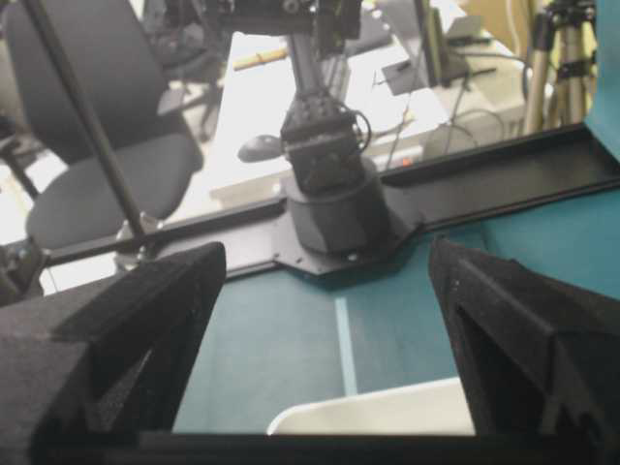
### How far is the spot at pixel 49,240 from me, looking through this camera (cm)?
165.1 centimeters.

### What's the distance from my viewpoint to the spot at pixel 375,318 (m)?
0.694 meters.

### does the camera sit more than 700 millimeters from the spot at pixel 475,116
Yes.

